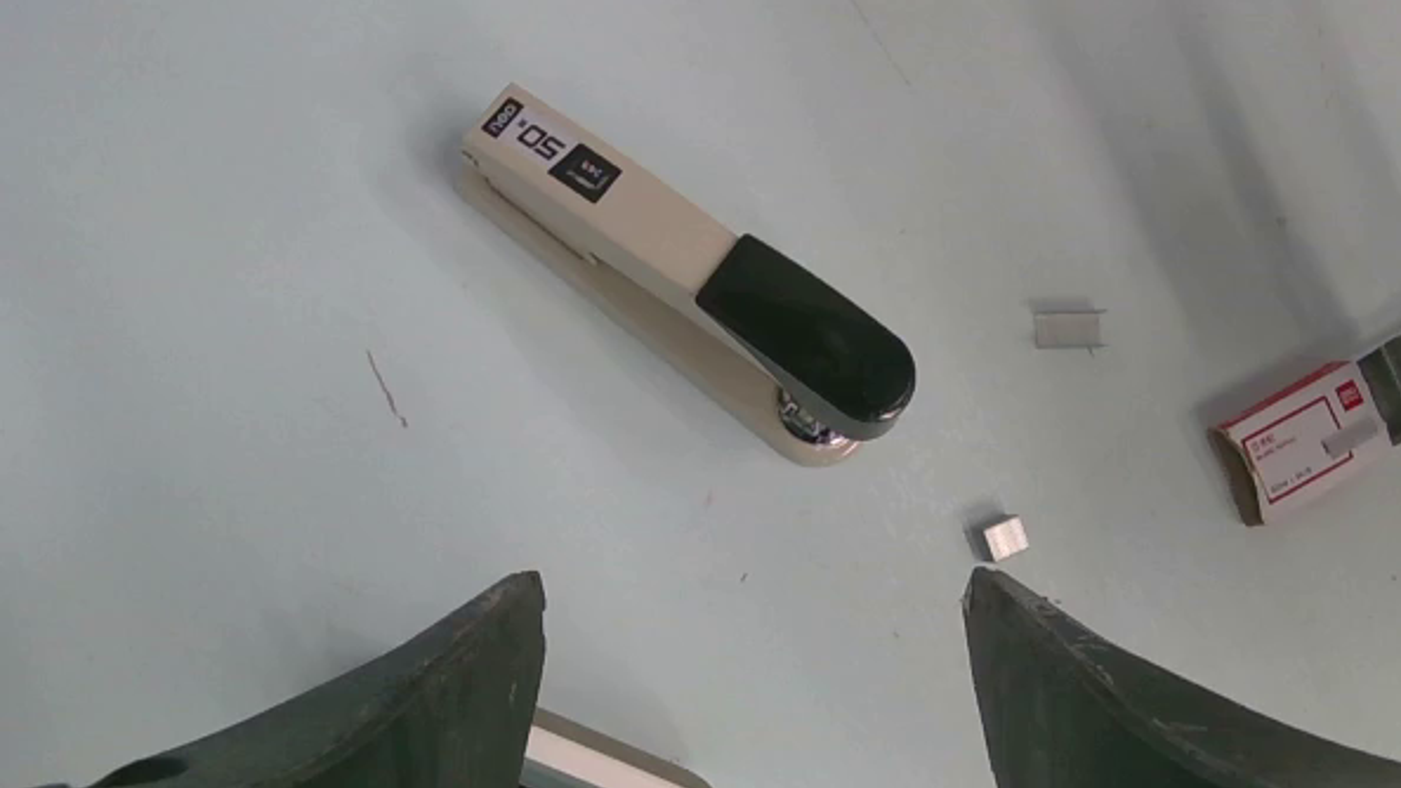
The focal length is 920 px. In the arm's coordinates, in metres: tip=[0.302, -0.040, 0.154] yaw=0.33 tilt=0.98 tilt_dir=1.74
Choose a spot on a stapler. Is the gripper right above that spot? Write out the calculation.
Stapler: pixel (772, 343)
Spot straight below the gripper: (652, 549)
Gap right in the image ~ 0.026 m
Gap up in the image ~ 0.055 m
Image right, in the arm's axes = (cos(yaw), sin(yaw)) = (cos(0.33), sin(0.33)) = (0.946, 0.324)
Image up, in the arm's axes = (-sin(yaw), cos(yaw)) = (-0.324, 0.946)
Move = gap right * image right + gap up * image up = 0.026 * (0.946, 0.324) + 0.055 * (-0.324, 0.946) = (0.007, 0.060) m
Target = tip + move = (0.302, -0.040) + (0.007, 0.060) = (0.309, 0.020) m
Distance to move = sqrt(0.007**2 + 0.060**2) = 0.060 m
Lined up (within 0.02 m)? 0.060 >= 0.02, so no
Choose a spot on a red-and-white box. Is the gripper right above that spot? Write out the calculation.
Red-and-white box: pixel (1307, 437)
Spot straight below the gripper: (652, 549)
Gap right in the image ~ 0.237 m
Gap up in the image ~ 0.037 m
Image right, in the arm's axes = (cos(yaw), sin(yaw)) = (cos(0.33), sin(0.33)) = (0.946, 0.324)
Image up, in the arm's axes = (-sin(yaw), cos(yaw)) = (-0.324, 0.946)
Move = gap right * image right + gap up * image up = 0.237 * (0.946, 0.324) + 0.037 * (-0.324, 0.946) = (0.212, 0.112) m
Target = tip + move = (0.302, -0.040) + (0.212, 0.112) = (0.514, 0.072) m
Distance to move = sqrt(0.212**2 + 0.112**2) = 0.240 m
Lined up (within 0.02 m)? 0.240 >= 0.02, so no
